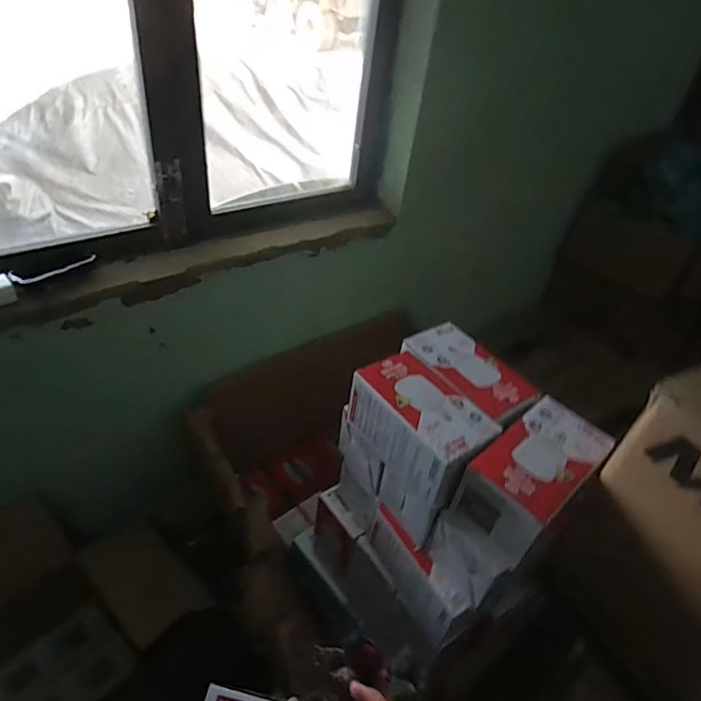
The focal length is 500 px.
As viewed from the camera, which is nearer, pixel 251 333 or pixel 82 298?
pixel 82 298

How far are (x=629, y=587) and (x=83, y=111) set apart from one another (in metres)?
2.716

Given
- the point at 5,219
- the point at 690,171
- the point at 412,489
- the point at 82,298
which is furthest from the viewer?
the point at 5,219

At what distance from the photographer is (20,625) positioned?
81.7 cm

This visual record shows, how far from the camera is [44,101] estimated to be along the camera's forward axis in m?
2.286

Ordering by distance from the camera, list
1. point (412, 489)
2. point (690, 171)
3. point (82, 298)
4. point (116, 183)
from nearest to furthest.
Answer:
point (412, 489) → point (82, 298) → point (690, 171) → point (116, 183)

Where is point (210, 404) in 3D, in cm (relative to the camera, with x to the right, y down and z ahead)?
(-28.5, 10.8, 101.9)

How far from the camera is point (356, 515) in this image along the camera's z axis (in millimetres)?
693

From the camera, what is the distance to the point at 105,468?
87.6cm

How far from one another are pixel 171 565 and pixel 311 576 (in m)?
0.307

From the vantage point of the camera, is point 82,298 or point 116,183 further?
point 116,183

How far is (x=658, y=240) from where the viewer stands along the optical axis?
4.761ft

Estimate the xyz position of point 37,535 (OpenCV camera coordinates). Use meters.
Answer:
(-0.507, 0.300, 0.813)

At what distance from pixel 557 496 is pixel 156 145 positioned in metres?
0.731

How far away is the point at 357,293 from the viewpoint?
1.118 metres

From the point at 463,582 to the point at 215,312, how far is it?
1.986 ft

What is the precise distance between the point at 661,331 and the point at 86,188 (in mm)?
2470

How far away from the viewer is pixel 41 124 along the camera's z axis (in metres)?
2.279

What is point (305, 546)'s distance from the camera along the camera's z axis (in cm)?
83.0

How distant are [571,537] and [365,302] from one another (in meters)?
0.714

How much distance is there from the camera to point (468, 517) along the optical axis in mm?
506

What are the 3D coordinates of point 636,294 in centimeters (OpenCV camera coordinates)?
(85.4, -16.6, 150.0)

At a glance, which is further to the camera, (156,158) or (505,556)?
(156,158)
